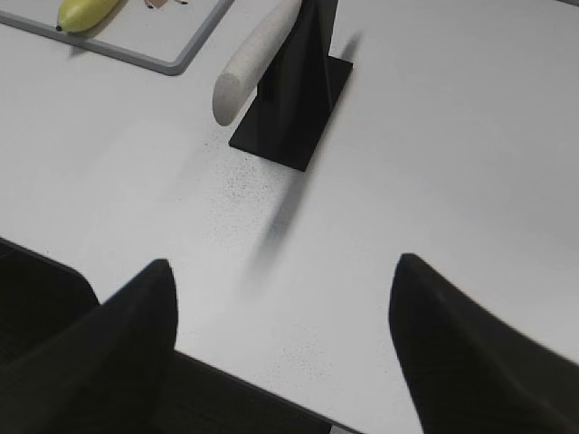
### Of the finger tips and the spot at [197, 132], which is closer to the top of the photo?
the spot at [197, 132]

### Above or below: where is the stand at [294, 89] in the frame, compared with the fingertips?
above

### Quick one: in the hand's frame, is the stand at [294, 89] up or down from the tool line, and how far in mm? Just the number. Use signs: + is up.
+2

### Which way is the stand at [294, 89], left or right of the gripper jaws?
right

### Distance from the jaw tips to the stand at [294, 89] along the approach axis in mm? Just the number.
286

